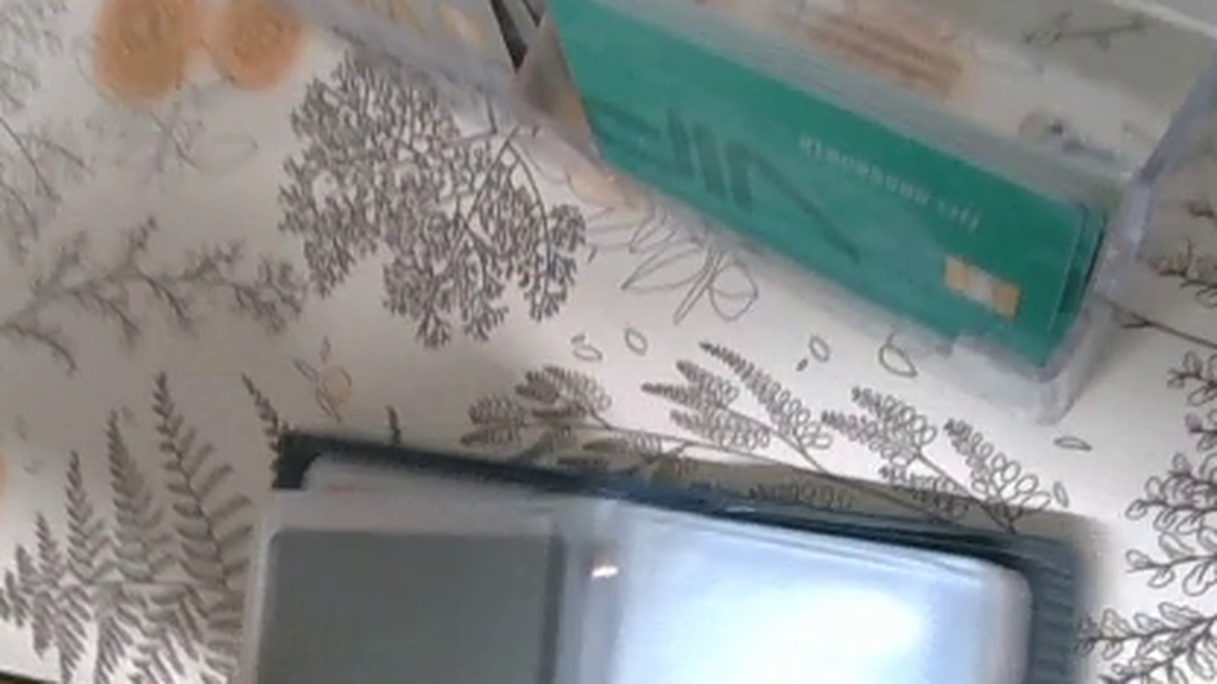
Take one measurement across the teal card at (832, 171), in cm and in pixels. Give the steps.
Actual size ≈ 8.7 cm
Edges: (555, 24), (1077, 301)
Apparent size = √((1077 − 555)² + (301 − 24)²) = 591 px
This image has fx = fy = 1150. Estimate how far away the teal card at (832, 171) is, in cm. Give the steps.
Distance = focal length × actual size / apparent size = 1150 × 8.7 / 591 = 16.9 cm
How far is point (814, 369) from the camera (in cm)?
19.7
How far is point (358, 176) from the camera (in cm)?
25.4
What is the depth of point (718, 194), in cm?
19.0
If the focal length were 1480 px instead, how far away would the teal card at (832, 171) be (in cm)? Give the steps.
Distance = focal length × actual size / apparent size = 1480 × 8.7 / 591 = 21.8 cm
